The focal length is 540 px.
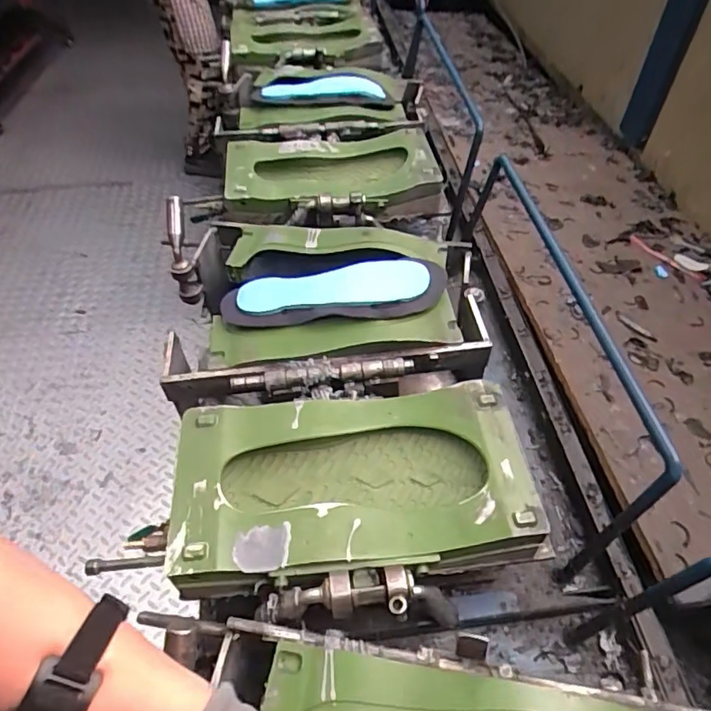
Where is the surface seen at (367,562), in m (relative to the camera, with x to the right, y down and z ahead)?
(0.011, 0.194, 0.510)

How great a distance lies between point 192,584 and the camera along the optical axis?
20.15 inches

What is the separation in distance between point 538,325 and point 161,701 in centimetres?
76.8

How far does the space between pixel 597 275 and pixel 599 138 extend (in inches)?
26.16

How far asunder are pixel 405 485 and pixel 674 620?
101.4 cm

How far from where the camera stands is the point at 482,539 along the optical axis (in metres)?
0.514

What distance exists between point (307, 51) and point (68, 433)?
119.9cm

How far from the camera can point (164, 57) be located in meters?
2.242

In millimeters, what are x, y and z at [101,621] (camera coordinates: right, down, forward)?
(-163, 171, 349)

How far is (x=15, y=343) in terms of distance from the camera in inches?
69.89

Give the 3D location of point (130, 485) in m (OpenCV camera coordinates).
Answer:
(-0.601, 0.348, 1.452)

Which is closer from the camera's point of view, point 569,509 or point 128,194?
point 569,509

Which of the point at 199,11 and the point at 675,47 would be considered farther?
the point at 199,11

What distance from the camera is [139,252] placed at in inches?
81.31

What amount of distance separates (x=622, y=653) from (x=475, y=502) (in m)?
0.255

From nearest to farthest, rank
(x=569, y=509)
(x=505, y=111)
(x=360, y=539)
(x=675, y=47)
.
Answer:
1. (x=360, y=539)
2. (x=569, y=509)
3. (x=675, y=47)
4. (x=505, y=111)

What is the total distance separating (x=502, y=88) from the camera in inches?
67.94

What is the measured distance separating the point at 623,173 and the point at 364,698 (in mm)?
1318

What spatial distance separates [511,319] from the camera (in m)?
0.916

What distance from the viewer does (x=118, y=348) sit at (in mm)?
1761

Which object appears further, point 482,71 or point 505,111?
point 482,71

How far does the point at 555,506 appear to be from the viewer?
715 millimetres

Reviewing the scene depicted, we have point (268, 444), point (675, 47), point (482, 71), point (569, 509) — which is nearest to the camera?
point (268, 444)
